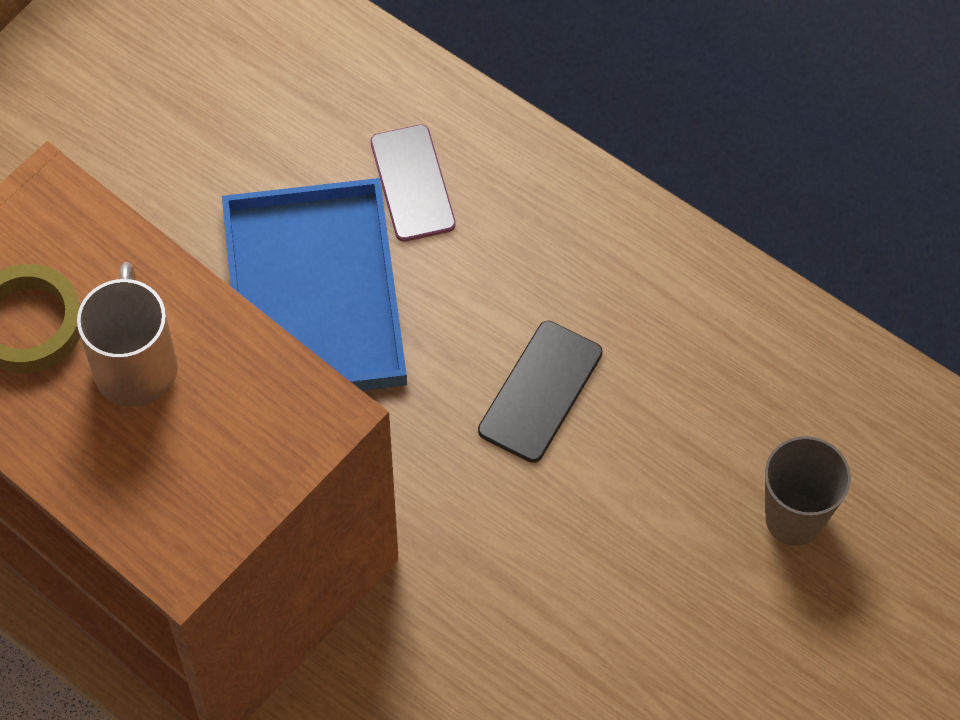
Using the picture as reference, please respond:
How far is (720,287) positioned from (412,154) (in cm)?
38.4

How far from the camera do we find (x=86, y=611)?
99.14 inches

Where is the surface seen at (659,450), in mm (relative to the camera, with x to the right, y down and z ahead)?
(194, 98, 2623)

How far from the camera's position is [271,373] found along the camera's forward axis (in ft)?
7.392

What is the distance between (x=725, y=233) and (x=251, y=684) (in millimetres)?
759

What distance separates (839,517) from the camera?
2589 mm

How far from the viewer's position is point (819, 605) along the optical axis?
2545 millimetres

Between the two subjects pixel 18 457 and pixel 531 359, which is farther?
pixel 531 359

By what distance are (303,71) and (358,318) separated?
0.334 meters

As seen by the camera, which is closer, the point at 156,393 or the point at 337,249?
the point at 156,393

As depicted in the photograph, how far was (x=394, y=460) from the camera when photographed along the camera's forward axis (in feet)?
8.583

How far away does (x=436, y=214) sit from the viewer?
8.998 ft

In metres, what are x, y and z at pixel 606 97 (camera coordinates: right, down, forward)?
(0.162, -0.336, 3.108)

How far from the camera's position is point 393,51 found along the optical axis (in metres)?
2.850

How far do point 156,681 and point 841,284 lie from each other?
1.081 m

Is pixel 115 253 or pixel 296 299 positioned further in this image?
pixel 296 299

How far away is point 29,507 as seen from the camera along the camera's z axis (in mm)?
2381
